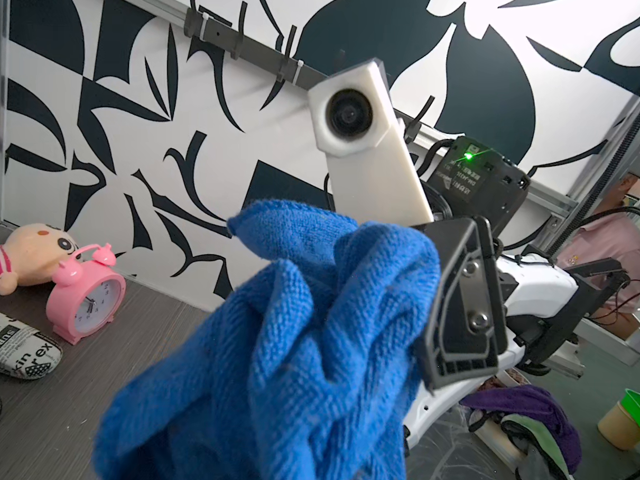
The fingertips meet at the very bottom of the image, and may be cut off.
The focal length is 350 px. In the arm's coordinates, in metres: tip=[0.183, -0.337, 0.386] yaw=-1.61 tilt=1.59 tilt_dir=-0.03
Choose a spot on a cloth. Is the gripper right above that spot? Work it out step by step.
Cloth: at (277, 375)
Where the gripper would land: (299, 462)
Gap right in the image ≈ -0.018 m
Gap up in the image ≈ -0.011 m (measured parallel to the ground, though from here the point appears above the landing spot)
Image right, in the arm's axes = (cos(yaw), sin(yaw)) = (cos(-1.61), sin(-1.61)) = (-0.039, -0.999)
Image up, in the arm's axes = (-sin(yaw), cos(yaw)) = (0.999, -0.039)
Move = gap right × image right + gap up × image up = -0.018 × (-0.039, -0.999) + (-0.011) × (0.999, -0.039) = (-0.010, 0.018) m
Target = tip + move = (0.183, -0.337) + (-0.010, 0.018) = (0.173, -0.319) m
Distance to move = √((-0.010)² + 0.018²) = 0.021 m
Lined up (within 0.02 m)? 0.021 ≥ 0.02, so no
